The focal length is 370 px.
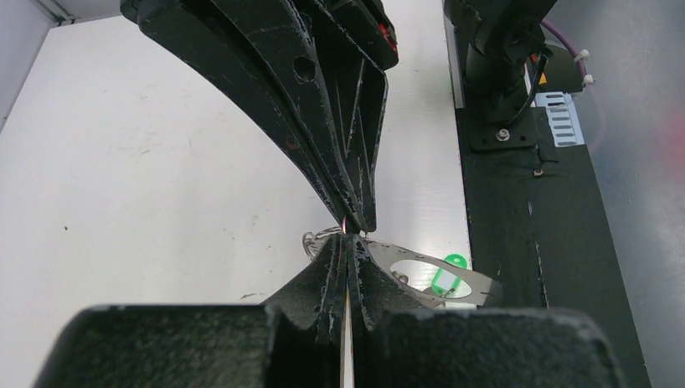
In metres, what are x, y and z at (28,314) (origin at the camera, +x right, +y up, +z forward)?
(-0.375, -0.144, 0.438)

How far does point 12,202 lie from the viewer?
0.52m

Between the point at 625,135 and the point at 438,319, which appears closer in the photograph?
the point at 438,319

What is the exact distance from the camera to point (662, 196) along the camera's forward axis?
0.34 m

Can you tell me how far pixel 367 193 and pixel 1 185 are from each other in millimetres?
622

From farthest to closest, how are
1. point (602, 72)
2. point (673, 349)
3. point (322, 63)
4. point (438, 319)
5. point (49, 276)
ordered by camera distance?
point (49, 276) > point (602, 72) > point (673, 349) > point (322, 63) > point (438, 319)

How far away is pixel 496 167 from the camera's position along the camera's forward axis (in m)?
0.39

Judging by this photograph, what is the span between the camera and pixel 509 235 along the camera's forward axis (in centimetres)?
35.4

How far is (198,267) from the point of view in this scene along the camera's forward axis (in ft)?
1.36

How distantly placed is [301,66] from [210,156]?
37.2cm

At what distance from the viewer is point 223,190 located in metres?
0.45

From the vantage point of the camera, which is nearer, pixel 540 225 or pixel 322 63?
pixel 322 63

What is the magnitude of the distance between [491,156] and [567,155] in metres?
0.08

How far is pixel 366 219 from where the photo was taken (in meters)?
0.17

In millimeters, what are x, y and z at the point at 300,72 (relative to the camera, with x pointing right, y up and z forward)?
(-16, 45, 137)

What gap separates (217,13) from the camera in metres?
0.13

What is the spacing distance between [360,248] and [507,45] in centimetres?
29.0

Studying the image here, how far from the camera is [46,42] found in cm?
66.1

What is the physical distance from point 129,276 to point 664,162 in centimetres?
59.1

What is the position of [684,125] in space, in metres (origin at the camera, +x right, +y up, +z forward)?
(0.352, 0.071, 0.361)

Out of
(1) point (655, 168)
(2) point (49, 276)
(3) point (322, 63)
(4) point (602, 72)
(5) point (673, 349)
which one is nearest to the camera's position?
(3) point (322, 63)

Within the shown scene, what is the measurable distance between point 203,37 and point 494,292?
0.32 m

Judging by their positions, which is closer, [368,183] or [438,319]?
[438,319]
